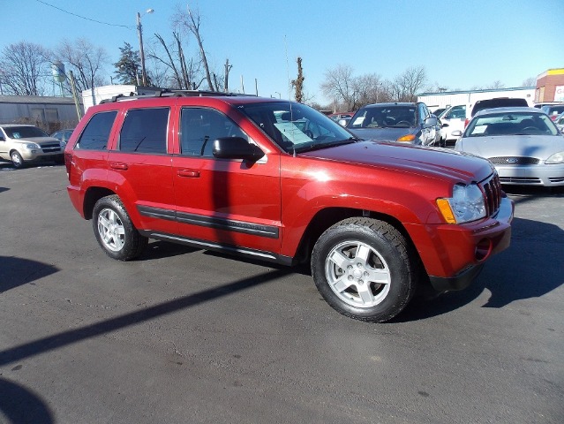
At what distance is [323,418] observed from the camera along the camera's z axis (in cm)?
224

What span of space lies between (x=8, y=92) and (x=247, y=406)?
277 ft

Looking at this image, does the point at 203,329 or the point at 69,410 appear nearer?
the point at 69,410

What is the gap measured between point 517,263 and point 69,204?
27.3 feet

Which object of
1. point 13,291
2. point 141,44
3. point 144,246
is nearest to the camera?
point 13,291

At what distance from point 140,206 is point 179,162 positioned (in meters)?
0.81

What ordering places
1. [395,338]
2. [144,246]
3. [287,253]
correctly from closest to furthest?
[395,338]
[287,253]
[144,246]

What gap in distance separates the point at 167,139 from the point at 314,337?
2463 millimetres

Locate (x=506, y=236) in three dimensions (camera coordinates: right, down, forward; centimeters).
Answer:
(173, 19, 308)

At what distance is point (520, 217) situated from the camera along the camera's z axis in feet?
18.8

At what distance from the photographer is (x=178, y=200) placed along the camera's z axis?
4070 millimetres

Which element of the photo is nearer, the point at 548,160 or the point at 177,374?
the point at 177,374

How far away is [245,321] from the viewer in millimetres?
3324

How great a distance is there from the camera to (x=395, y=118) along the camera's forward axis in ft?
29.3

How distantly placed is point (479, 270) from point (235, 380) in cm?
202

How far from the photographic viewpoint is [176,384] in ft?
8.43

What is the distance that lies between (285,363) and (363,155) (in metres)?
1.77

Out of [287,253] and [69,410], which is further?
[287,253]

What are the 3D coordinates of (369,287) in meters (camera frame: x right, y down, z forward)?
(0.69, 0.60, 3.17)

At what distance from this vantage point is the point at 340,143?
3961 mm

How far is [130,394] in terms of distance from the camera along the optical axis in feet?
8.18

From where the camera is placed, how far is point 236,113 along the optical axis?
3.72 metres

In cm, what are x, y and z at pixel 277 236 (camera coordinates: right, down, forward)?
(-4, 21, 350)
